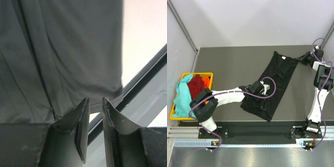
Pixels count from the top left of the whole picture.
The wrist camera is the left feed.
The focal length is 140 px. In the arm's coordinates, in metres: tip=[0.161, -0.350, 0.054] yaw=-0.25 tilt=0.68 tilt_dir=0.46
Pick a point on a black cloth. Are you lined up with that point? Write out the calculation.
Black cloth: pixel (51, 52)
Going straight down, the gripper lands at: (78, 85)
Offset right in the image ≈ -0.030 m
Offset up in the image ≈ 0.049 m
Image right, in the arm's axes = (cos(yaw), sin(yaw)) = (cos(-0.25), sin(-0.25)) = (0.969, -0.247)
Image up, in the arm's axes = (-sin(yaw), cos(yaw)) = (0.247, 0.969)
Move = offset right × image right + offset up × image up = -0.030 × (0.969, -0.247) + 0.049 × (0.247, 0.969) = (-0.017, 0.055) m
Target = tip + move = (0.161, -0.350) + (-0.017, 0.055) = (0.144, -0.295) m
Length of the move = √((-0.017)² + 0.055²) = 0.058 m
Lined up (within 0.02 m)? 0.058 ≥ 0.02, so no
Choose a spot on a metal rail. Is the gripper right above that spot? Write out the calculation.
Metal rail: pixel (155, 80)
Going straight down, the gripper lands at: (78, 85)
Offset right in the image ≈ 0.162 m
Offset up in the image ≈ -0.030 m, ignoring height (the point only appears above the landing spot because of the viewpoint)
Image right, in the arm's axes = (cos(yaw), sin(yaw)) = (cos(-0.25), sin(-0.25)) = (0.969, -0.247)
Image up, in the arm's axes = (-sin(yaw), cos(yaw)) = (0.247, 0.969)
Move = offset right × image right + offset up × image up = 0.162 × (0.969, -0.247) + (-0.030) × (0.247, 0.969) = (0.150, -0.069) m
Target = tip + move = (0.161, -0.350) + (0.150, -0.069) = (0.311, -0.419) m
Length of the move = √(0.150² + (-0.069)²) = 0.165 m
Lined up (within 0.02 m)? 0.165 ≥ 0.02, so no
